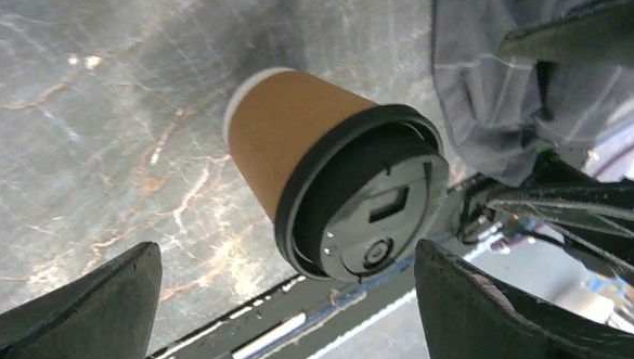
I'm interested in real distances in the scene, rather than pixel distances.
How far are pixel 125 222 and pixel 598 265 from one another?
0.385 meters

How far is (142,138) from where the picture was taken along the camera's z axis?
23.3cm

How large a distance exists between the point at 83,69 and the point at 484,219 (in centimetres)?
40.5

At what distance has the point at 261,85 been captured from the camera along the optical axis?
23.9 cm

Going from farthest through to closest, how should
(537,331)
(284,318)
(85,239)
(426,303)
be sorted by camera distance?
(284,318)
(85,239)
(426,303)
(537,331)

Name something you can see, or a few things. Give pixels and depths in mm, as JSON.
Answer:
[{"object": "cup", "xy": [302, 151], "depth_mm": 191}]

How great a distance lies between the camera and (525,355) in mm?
80

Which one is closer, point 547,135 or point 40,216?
point 40,216

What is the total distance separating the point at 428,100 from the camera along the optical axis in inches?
13.72

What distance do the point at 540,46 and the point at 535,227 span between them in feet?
1.338

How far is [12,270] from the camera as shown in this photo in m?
0.228

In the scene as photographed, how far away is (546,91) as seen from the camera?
1.205 feet

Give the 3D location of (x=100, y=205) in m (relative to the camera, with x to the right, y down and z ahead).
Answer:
(-0.113, 0.014, 0.238)

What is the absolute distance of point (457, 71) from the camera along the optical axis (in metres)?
0.333

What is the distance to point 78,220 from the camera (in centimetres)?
23.6

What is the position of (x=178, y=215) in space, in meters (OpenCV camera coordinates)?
(-0.082, 0.021, 0.271)

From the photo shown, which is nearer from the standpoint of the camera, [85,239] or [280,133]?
[280,133]

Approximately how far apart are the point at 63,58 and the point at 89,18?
0.020m
